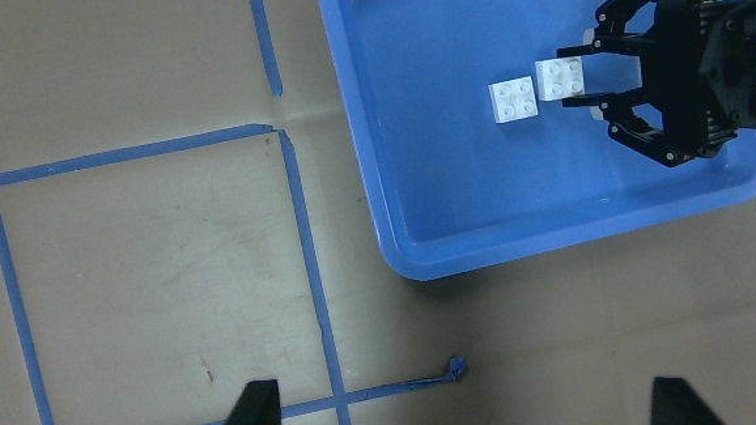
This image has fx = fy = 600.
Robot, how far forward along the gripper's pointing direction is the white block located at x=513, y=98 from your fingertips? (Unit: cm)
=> Around 33.8 cm to go.
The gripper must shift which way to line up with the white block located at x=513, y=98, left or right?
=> Hmm, right.
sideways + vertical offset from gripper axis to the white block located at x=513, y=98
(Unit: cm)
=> The gripper should go 6.1 cm right and 7.8 cm up.
